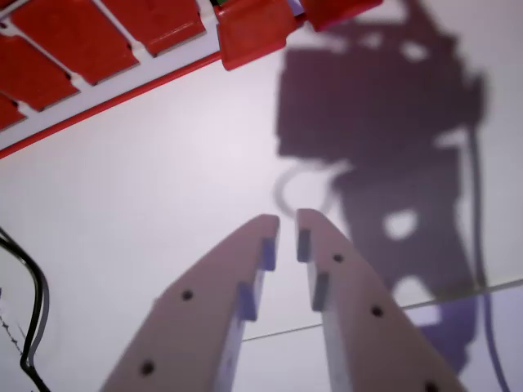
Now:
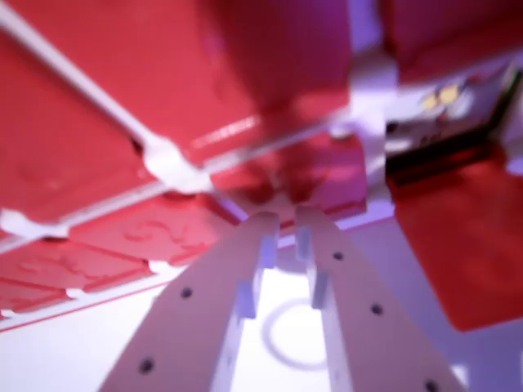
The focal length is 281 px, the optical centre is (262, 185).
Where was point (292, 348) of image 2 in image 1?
[243, 153]
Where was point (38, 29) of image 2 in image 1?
out of view
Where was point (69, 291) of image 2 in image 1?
[71, 80]
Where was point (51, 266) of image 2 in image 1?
[63, 30]
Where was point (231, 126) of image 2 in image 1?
out of view
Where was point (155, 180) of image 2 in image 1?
out of view
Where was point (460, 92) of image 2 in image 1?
out of view
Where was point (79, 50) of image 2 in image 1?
out of view
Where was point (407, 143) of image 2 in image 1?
out of view
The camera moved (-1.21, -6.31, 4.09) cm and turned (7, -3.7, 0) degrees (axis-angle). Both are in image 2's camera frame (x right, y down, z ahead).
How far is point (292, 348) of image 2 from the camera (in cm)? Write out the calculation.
In image 1: (243, 153)
Lens distortion: small
Corrected for the turn = (243, 153) rotated by (-7, 3.7, 0) degrees = (261, 188)
Disparity in y = 188 - 348 = -160 px
Pixels from centre = 188 - 185 = 3 px
Depth = (focal length × move down - pixels from centre × move ahead) / disparity = (281 × (-6.31) - 3 × 4.09) / (-160) = (-1773.11 - 12.27) / (-160) = -1785.38 / (-160) = 11.2 cm
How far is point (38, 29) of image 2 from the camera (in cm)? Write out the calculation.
In image 1: out of view, so can't triangulate
Estimated depth ≈ 2.7 cm
